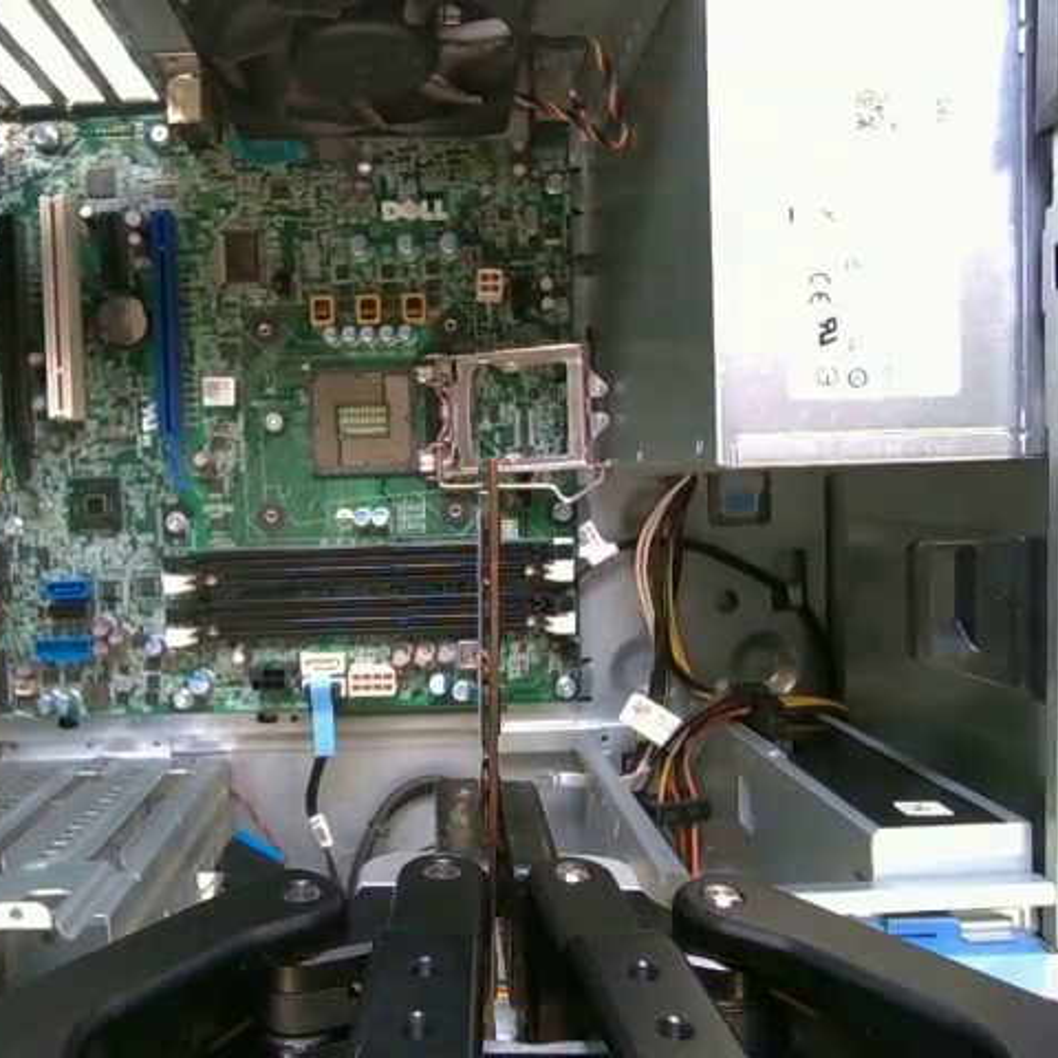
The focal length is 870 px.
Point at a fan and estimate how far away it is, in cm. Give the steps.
Pixel: (300, 67)
Edge pixels: (203, 68), (516, 68)
Span in pixels = 516 − 203 = 313 px
Actual span ≈ 9.1 cm
Depth = focal length × actual span ÷ span in pixels = 870 × 9.1 ÷ 313 = 25.3 cm
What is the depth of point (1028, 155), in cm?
20.9
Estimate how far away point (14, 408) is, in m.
0.348
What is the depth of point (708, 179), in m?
0.211
